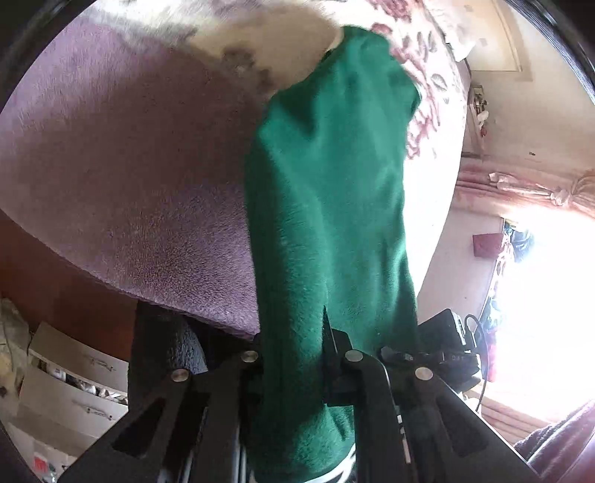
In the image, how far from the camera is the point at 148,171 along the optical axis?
197 mm

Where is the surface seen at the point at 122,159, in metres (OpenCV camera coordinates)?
(-0.188, -0.100, 0.173)

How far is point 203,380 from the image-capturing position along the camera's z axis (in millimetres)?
67

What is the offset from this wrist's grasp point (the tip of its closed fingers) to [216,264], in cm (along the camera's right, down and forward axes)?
(-9.9, -2.1, 12.9)

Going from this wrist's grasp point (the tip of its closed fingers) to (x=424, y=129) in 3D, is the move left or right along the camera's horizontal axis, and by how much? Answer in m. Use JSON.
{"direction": "right", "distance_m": 0.377}

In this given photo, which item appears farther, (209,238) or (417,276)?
(417,276)

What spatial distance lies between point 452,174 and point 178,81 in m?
0.957

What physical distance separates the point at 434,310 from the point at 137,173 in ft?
5.203

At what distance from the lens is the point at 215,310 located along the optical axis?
26.2 centimetres

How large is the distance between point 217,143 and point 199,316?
8.27 inches

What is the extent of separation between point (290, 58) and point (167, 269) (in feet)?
1.121

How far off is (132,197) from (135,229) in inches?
1.39

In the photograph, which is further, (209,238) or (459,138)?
(459,138)

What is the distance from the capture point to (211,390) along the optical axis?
0.063 meters

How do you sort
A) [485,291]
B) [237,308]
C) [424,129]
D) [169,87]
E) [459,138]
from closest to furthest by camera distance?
1. [169,87]
2. [237,308]
3. [424,129]
4. [459,138]
5. [485,291]

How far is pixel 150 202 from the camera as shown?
208 mm

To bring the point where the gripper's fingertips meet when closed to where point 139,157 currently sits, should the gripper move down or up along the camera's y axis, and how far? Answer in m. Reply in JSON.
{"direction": "up", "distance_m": 0.138}

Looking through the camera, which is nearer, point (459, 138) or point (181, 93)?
point (181, 93)

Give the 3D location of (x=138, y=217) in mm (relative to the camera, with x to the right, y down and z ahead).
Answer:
(-175, -38, 202)

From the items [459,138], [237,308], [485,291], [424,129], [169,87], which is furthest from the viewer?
[485,291]

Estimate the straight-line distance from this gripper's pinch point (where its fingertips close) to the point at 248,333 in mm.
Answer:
204

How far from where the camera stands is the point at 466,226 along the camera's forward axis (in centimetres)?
133.8

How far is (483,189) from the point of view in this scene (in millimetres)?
1199

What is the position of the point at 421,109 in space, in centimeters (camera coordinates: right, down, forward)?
(36.9, -43.1, 51.0)

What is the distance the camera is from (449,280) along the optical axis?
4.225 ft

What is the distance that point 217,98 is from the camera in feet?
0.709

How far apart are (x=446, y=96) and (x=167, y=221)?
1.064 m
